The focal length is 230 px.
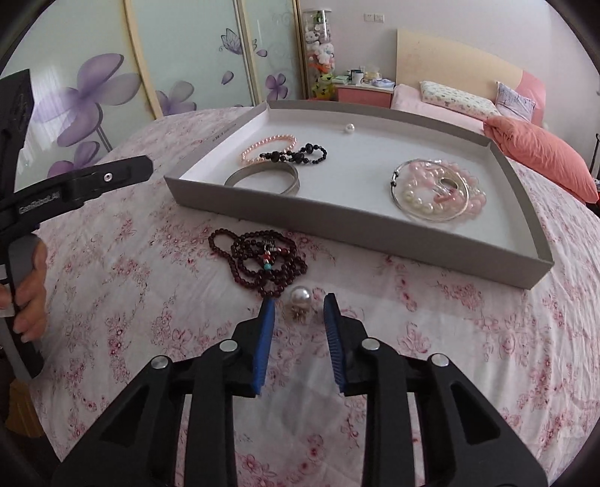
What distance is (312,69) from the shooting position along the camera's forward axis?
5.447 ft

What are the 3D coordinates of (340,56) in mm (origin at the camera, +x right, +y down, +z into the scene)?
(369, -1703, 1568)

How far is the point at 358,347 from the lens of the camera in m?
0.072

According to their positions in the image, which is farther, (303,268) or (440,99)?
(440,99)

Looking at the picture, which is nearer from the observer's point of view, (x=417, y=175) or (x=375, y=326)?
(x=375, y=326)

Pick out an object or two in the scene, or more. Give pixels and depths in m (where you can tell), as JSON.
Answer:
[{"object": "pink pearl bracelet", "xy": [267, 148]}, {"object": "black bead bracelet", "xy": [296, 154]}, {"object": "silver bangle", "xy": [263, 179]}, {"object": "small pearl", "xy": [349, 127], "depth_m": 0.262}, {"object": "silver ring", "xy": [457, 180]}, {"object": "dark red bead necklace", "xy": [263, 262]}]

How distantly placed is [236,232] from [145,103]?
3.214 feet

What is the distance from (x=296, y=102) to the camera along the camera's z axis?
284 millimetres

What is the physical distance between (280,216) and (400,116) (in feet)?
0.721

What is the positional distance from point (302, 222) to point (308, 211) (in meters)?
0.014

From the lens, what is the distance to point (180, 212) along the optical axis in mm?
198

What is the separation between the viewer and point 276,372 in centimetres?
10.7

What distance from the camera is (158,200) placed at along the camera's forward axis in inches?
8.58

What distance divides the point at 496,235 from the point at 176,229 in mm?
279

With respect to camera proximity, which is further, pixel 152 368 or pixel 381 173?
pixel 381 173

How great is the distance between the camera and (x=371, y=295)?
130 millimetres

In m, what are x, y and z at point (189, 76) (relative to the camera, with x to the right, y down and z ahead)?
(-0.565, -0.858, 0.859)

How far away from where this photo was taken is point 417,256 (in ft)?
0.446
